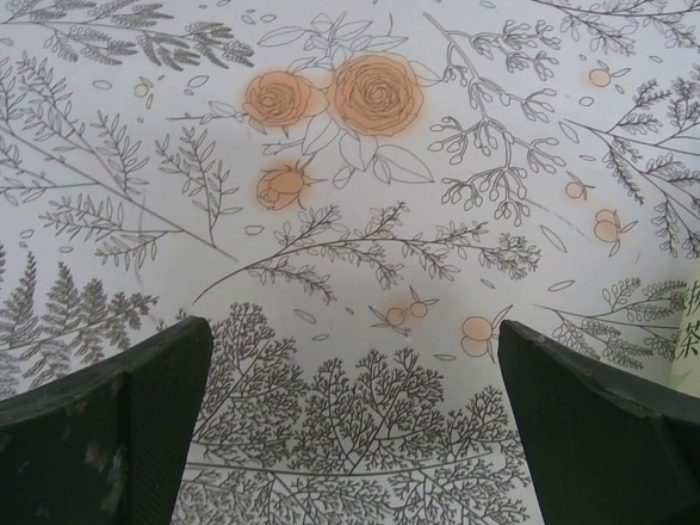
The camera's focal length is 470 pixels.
Query: Distance, pixel [22, 365] to pixel [396, 251] (cm)? Round it.
Result: 14 cm
Query: From this vantage point, how far off is pixel [429, 97] (cm)? Round it.
Result: 20 cm
Query: Pixel [22, 365] or pixel [670, 65], farther from camera?
Result: pixel [670, 65]
Query: How far into the scene is pixel [271, 467], counting from the camera (cm)? Round it.
Result: 16 cm
Query: Please determine whether pixel [698, 316] is closer to the camera than pixel [161, 7].
Result: yep
Query: Camera-to-pixel [396, 251] range (cm)? Round it.
Result: 18 cm
